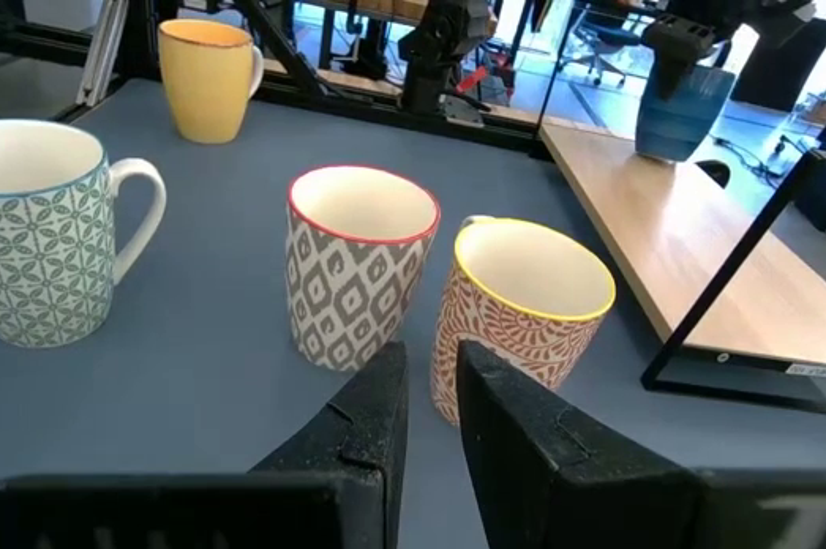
After the yellow-rimmed patterned mug at (x=525, y=265) and the handle at (x=131, y=166) trade places, the yellow-rimmed patterned mug at (x=525, y=265) ends up on which side of where it started in the image, left or right?
left
To get the handle at (x=131, y=166) out of the picture by the shortest sideways route, do I slide it left or right?
left
Does nudging the blue-rimmed mug at (x=11, y=180) on its left side, as the camera sees it, move it farther or closer, relative to the yellow-rimmed patterned mug at (x=525, y=265)?
closer
With scissors working up from the picture's bottom, which of the yellow-rimmed patterned mug at (x=525, y=265) or the blue-rimmed mug at (x=11, y=180) do they reach first?
the yellow-rimmed patterned mug
Camera's view: is leftward or rightward the way to push the blue-rimmed mug at (x=11, y=180) so it ends up touching the red-rimmed patterned mug at (x=362, y=213)?
rightward
